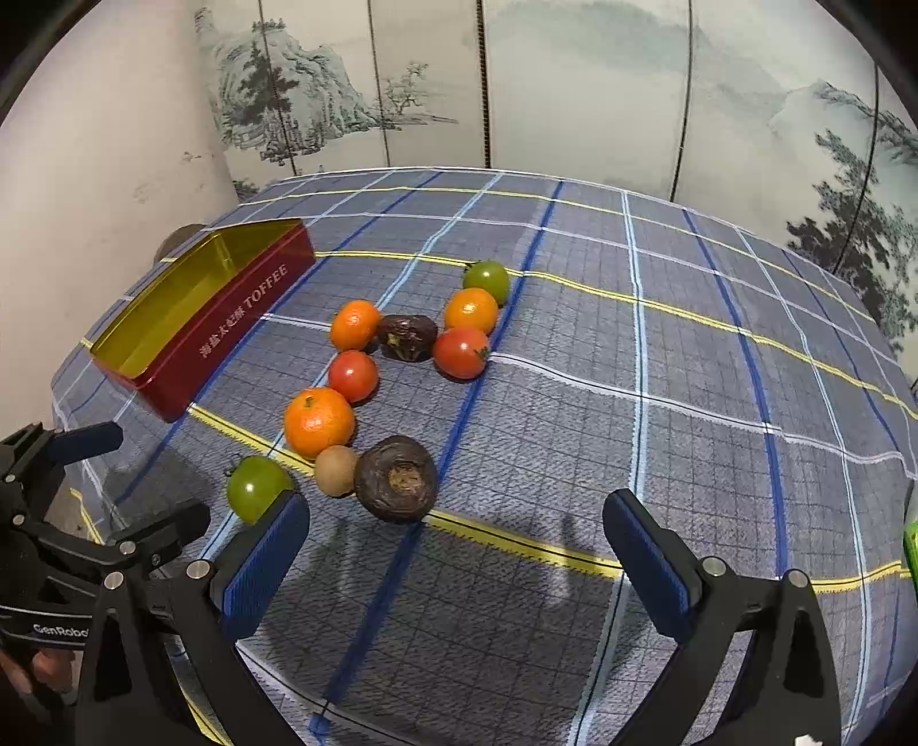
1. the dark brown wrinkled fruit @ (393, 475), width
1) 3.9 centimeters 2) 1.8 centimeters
1)
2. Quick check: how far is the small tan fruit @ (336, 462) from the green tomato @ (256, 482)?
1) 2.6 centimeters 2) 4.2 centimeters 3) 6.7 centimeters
2)
